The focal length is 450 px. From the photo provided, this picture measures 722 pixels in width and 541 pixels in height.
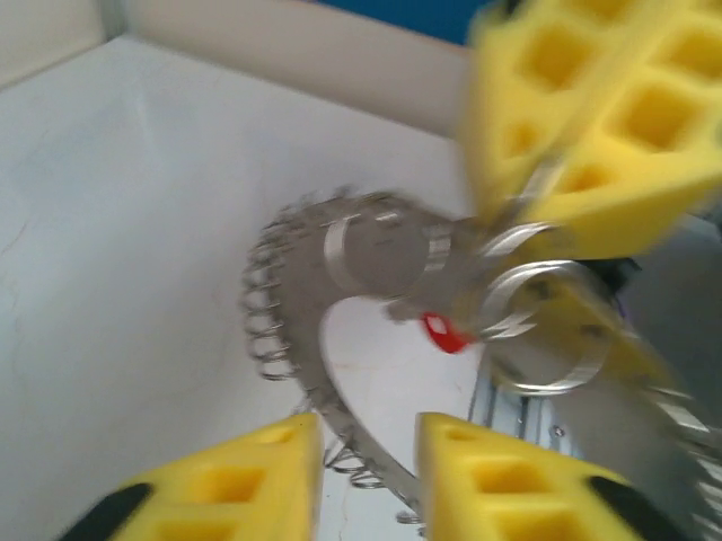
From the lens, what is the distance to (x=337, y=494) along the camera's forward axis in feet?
1.08

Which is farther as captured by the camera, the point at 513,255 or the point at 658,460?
the point at 658,460

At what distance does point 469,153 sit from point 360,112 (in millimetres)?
688

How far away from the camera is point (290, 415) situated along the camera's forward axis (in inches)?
14.40

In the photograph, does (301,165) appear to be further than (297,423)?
Yes

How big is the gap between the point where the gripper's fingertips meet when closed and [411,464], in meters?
0.29

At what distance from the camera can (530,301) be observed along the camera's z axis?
8.4cm

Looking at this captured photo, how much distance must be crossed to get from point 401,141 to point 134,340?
1.486 ft

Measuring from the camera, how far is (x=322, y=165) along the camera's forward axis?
1.952 ft

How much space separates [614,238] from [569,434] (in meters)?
0.36

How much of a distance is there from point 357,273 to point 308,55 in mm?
692

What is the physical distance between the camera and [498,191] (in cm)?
7.6

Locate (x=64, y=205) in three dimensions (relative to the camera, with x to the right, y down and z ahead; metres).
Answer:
(-0.325, -0.070, 0.481)

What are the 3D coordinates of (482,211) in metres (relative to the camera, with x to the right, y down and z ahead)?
(0.022, -0.011, 0.081)

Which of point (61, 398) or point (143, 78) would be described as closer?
point (61, 398)

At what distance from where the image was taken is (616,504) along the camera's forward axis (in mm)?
59

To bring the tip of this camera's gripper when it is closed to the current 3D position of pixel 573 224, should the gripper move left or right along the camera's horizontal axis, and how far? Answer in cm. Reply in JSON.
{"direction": "right", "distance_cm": 3.4}

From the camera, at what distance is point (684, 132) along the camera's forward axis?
0.07 m

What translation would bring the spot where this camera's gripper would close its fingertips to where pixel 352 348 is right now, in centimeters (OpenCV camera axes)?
(-1.0, 3.9, 32.2)

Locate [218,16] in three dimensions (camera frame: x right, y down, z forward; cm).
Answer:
(-23.0, -40.8, 70.6)

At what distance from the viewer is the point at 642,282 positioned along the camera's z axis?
534 mm

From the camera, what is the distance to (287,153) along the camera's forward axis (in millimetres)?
601

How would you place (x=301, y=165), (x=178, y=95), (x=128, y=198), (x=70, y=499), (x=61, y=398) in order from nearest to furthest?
(x=70, y=499)
(x=61, y=398)
(x=128, y=198)
(x=301, y=165)
(x=178, y=95)

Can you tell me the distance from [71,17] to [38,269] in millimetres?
521

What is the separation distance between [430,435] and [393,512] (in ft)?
0.95

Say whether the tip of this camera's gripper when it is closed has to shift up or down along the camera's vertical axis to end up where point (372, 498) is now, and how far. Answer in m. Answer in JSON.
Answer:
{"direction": "down", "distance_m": 0.138}

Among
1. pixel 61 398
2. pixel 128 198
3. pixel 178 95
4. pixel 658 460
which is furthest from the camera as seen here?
pixel 178 95
